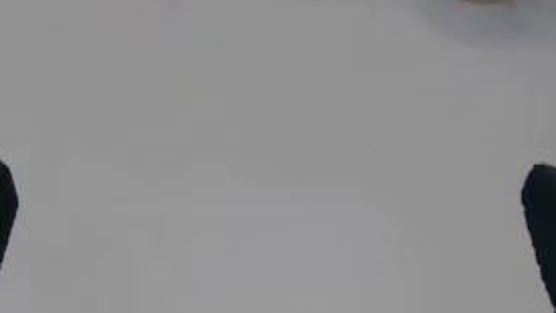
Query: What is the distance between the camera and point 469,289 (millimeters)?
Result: Point 469,289 sits about 302mm away.
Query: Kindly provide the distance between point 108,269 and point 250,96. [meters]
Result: The distance is about 0.153m.
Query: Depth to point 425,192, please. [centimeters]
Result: Depth: 34.9cm.
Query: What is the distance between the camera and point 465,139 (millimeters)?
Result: Maybe 390mm.
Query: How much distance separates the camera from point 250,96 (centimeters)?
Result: Estimated at 39.2cm.
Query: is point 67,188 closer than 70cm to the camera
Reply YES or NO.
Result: YES
